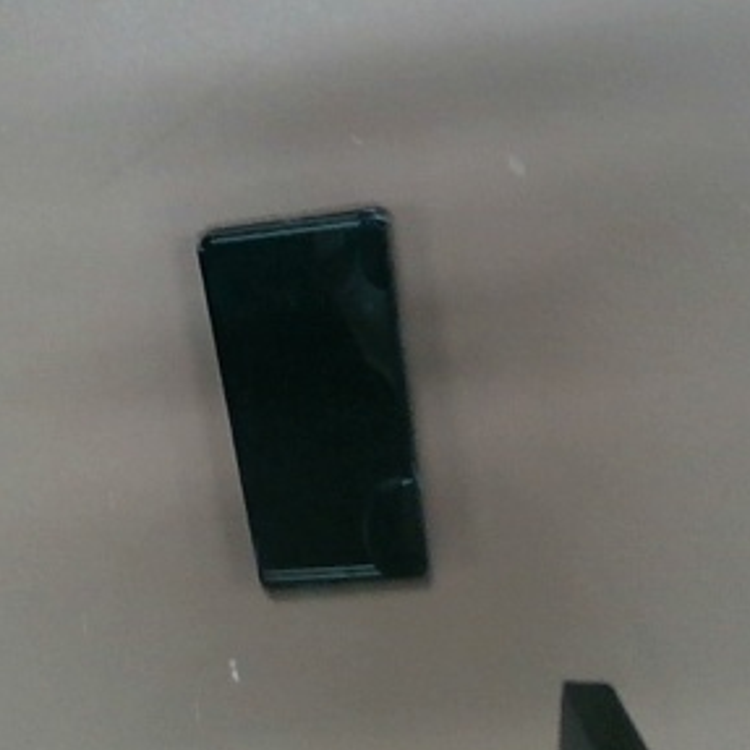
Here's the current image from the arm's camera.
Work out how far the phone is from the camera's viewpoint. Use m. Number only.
0.380
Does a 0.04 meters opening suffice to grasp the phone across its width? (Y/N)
N
